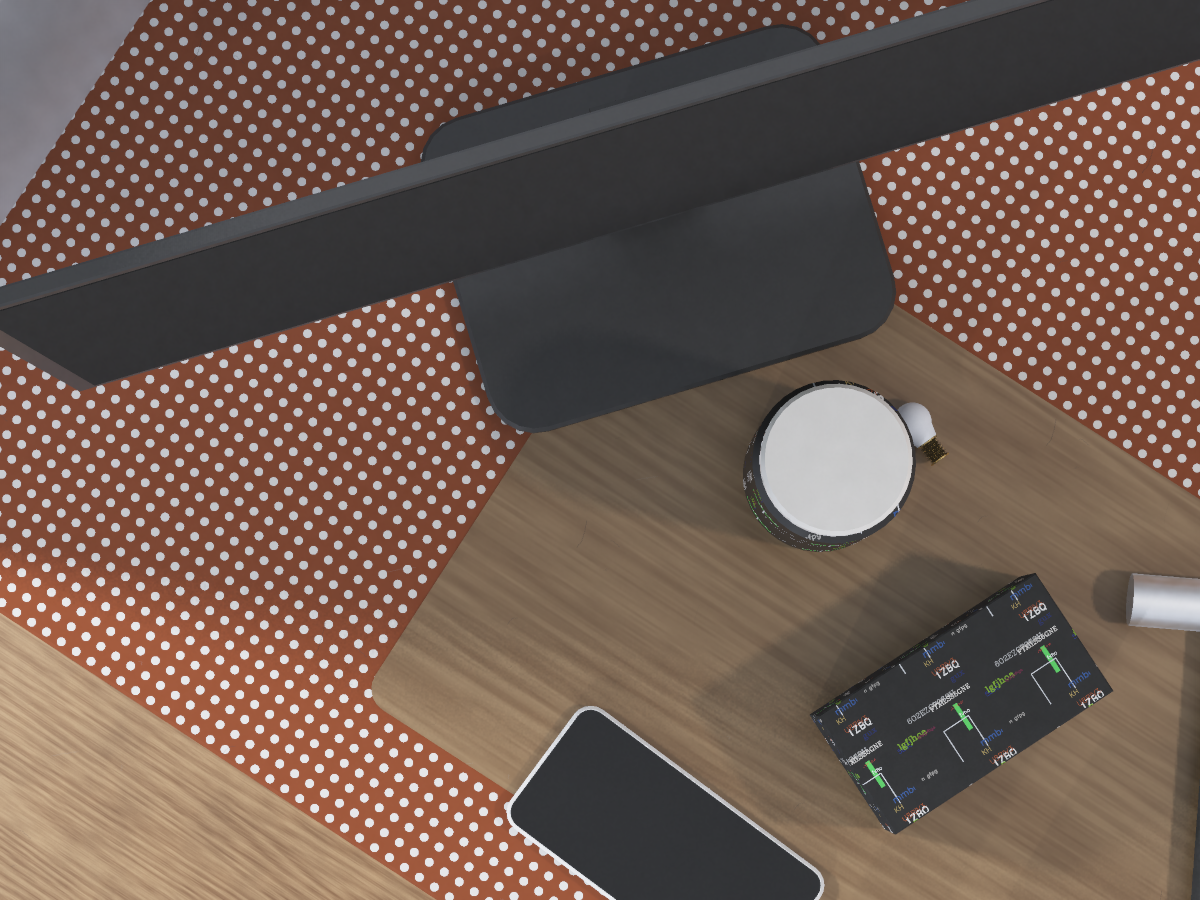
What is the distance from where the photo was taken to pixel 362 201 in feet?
5.069

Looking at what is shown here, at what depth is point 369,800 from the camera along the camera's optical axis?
6.486 feet

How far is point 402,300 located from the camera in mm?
1993

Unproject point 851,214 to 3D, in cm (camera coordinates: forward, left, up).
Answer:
(198.5, -13.0, 12.2)

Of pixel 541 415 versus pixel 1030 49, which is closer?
pixel 1030 49

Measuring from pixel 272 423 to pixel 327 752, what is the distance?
0.567ft

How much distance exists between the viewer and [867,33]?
1545 mm

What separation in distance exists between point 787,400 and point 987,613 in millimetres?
155

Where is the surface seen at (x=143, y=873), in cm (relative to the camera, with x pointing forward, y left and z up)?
(272.1, 32.5, -30.1)

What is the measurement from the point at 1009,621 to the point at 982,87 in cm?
29.0

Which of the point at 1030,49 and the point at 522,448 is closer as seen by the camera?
the point at 1030,49

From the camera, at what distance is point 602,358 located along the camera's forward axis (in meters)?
1.980

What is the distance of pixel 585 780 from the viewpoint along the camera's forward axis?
6.459 feet

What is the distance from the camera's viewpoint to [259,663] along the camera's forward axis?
78.00 inches

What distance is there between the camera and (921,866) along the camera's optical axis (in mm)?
1974

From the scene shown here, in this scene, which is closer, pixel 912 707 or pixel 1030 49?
pixel 1030 49

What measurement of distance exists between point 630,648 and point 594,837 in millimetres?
99
